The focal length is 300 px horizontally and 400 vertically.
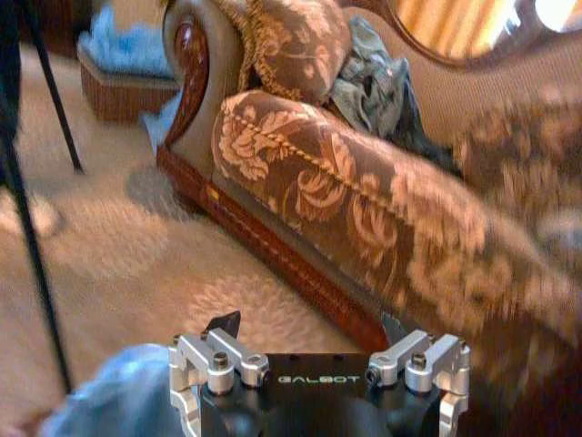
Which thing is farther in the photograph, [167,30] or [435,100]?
[435,100]

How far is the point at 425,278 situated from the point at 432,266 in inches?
1.05

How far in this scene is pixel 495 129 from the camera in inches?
43.00

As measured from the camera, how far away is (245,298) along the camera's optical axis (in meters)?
1.00

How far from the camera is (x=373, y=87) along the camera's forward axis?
1.15 metres

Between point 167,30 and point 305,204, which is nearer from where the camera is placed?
point 305,204

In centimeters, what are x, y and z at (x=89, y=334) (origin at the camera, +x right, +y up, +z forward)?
(-51.4, -20.7, 73.8)

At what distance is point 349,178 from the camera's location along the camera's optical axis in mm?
761

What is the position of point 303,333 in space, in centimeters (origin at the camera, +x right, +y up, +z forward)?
(3.1, -27.0, 97.8)

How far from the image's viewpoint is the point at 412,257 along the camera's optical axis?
0.70 metres

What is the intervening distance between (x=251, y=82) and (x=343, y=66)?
495 millimetres

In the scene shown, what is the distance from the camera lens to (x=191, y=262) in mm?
1023

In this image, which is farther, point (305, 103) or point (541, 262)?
point (305, 103)

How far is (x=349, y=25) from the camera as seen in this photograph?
4.585 ft

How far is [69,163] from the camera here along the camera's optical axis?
1.14 meters

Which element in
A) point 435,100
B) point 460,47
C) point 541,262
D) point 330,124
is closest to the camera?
point 541,262

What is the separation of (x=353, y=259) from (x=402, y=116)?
2.149ft

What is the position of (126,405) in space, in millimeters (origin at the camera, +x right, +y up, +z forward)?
(-248, -202, 437)

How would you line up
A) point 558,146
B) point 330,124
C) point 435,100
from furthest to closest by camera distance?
1. point 435,100
2. point 558,146
3. point 330,124

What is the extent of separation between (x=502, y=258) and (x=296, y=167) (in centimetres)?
51.7

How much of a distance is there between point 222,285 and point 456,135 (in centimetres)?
99.5

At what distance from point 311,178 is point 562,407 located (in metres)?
0.66

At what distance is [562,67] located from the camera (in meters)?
1.18
